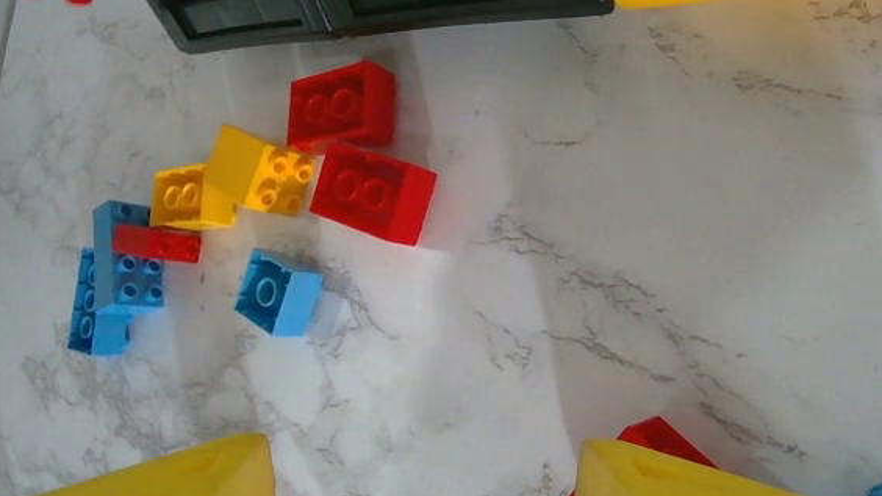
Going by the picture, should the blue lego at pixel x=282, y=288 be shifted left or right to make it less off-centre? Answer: right
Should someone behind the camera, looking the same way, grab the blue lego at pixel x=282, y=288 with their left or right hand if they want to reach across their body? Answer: right
